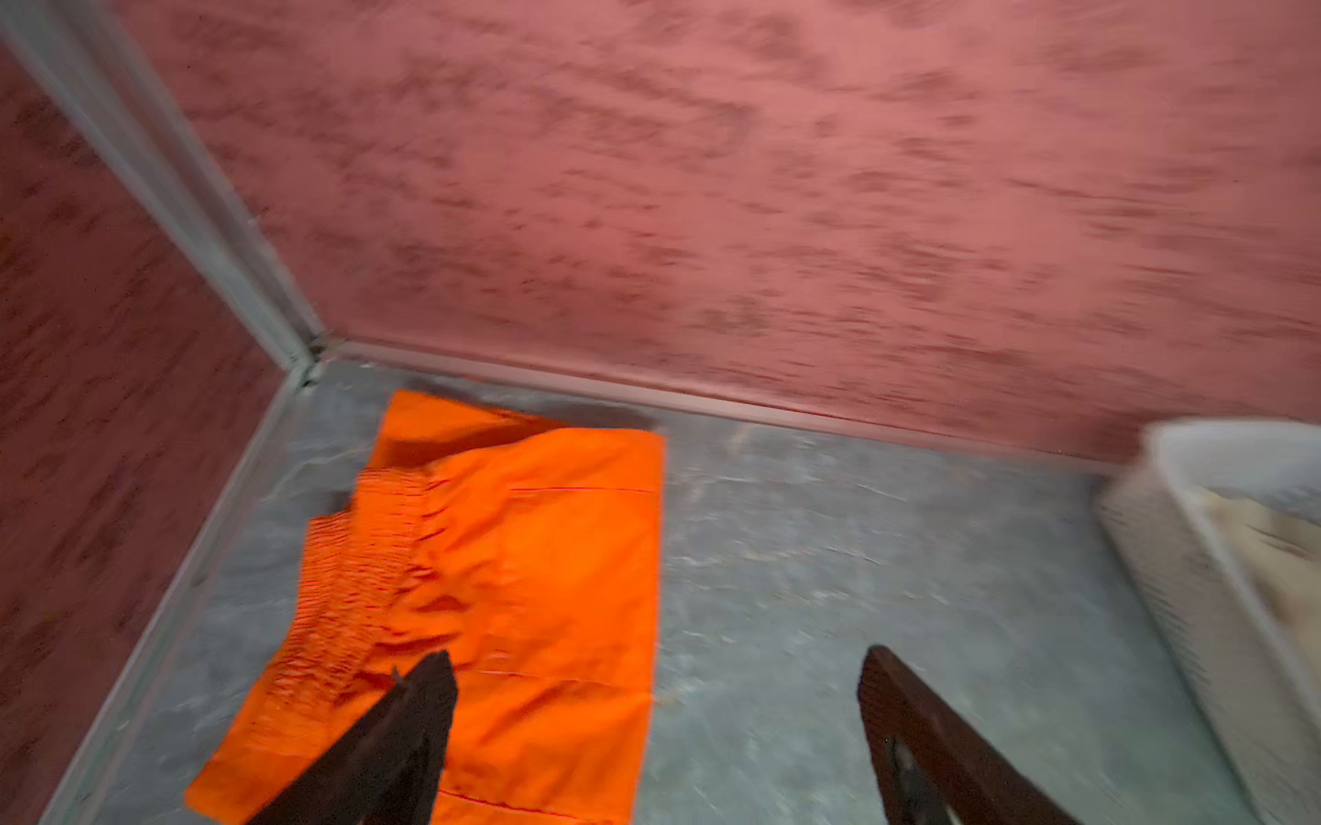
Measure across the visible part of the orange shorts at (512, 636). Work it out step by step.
True size ~ 27.3 cm
Edge pixels: (297, 605), (653, 657)
Size in the image = sqrt((653 - 297)**2 + (657 - 605)**2) = 360 px
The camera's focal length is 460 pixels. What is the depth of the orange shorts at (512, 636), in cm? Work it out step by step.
Depth = focal length * true size / size in the image = 460 * 27.3 / 360 = 34.9 cm
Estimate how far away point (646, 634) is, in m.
0.372
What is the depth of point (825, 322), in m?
0.417
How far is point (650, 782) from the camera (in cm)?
34.3
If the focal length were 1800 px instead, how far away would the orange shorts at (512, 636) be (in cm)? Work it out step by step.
Depth = focal length * true size / size in the image = 1800 * 27.3 / 360 = 136.5 cm
